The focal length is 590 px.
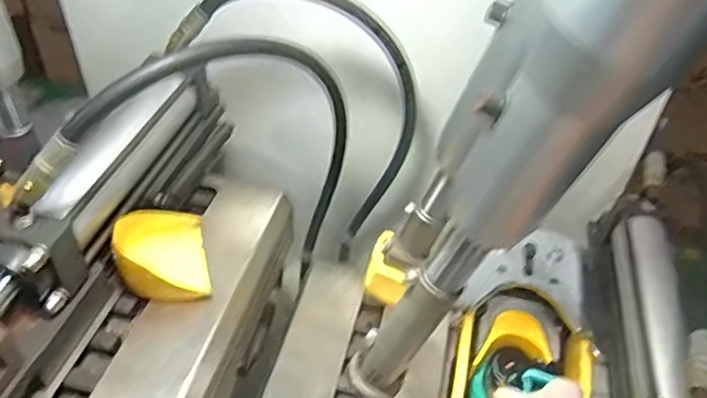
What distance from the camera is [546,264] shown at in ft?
2.44

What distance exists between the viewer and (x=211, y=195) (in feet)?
2.23

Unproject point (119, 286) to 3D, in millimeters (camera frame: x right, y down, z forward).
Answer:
(-222, 83, 554)

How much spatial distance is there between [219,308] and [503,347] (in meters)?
0.35

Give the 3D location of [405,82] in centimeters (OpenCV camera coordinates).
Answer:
(5.8, -13.0, 65.1)

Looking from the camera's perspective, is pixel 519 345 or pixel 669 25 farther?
pixel 519 345

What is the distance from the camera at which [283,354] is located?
652 millimetres

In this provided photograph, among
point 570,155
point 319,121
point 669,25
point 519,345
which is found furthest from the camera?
point 319,121

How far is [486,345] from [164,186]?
413 millimetres

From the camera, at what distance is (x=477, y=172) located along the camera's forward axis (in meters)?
0.34

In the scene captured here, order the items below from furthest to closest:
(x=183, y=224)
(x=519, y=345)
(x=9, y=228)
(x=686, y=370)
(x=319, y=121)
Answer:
1. (x=319, y=121)
2. (x=519, y=345)
3. (x=183, y=224)
4. (x=686, y=370)
5. (x=9, y=228)

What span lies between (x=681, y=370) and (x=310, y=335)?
14.54 inches

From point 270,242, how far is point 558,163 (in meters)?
0.38

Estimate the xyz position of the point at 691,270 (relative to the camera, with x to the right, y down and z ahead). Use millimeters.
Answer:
(972, 204, 1686)

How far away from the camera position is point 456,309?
68.1 centimetres

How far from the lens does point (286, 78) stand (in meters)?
0.79

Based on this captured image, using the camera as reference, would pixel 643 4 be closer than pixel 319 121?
Yes

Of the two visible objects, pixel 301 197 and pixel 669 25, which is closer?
pixel 669 25

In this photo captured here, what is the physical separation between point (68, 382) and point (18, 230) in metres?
0.14

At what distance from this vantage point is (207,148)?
2.272 ft

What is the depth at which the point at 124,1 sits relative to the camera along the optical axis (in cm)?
67.4

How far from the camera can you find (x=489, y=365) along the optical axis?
0.69m

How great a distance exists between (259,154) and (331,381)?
35.5 cm
